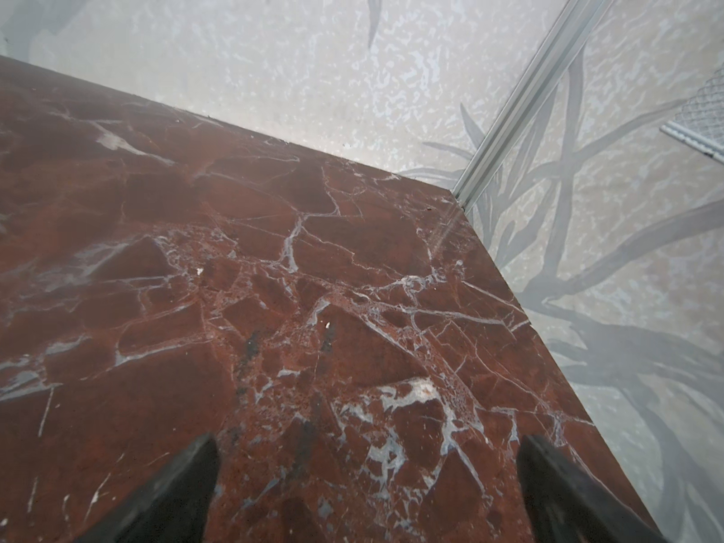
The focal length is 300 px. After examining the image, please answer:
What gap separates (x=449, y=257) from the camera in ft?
1.224

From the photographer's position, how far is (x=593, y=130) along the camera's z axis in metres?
0.376

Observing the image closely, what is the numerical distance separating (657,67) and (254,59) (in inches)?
18.00

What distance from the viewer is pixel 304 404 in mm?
193

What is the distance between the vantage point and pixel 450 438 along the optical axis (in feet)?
0.705

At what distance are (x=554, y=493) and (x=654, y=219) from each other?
14.14 inches

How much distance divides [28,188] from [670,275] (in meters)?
0.545

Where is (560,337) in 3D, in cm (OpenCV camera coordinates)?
(24.9, 7.7, 37.9)

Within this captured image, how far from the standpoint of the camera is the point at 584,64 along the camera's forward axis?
15.62 inches

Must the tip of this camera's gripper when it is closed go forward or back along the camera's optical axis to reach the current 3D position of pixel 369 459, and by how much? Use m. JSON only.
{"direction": "forward", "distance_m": 0.091}

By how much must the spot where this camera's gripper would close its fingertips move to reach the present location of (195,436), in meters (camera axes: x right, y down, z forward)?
(-0.087, 0.030, 0.067)

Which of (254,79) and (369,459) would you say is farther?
(254,79)

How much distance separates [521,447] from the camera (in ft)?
0.301

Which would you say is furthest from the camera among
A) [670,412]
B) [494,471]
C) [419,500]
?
[670,412]

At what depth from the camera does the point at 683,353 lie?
277mm

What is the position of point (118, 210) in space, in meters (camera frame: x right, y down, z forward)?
(-0.187, -0.044, 0.238)

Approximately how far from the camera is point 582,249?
14.60 inches

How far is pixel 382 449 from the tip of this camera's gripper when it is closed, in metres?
0.113

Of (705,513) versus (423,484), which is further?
(705,513)

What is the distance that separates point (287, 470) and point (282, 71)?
16.45 inches

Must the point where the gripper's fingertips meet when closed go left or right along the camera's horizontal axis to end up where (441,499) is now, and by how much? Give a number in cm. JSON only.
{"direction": "right", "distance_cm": 4.9}

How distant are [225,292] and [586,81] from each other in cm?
49.0

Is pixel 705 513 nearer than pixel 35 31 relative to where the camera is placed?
Yes

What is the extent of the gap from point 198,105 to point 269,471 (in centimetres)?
41.8

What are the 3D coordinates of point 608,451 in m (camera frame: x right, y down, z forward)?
(0.213, 0.146, 0.261)

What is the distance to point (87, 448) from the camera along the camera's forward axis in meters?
0.143

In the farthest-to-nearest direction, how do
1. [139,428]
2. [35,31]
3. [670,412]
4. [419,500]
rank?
[35,31] → [670,412] → [419,500] → [139,428]
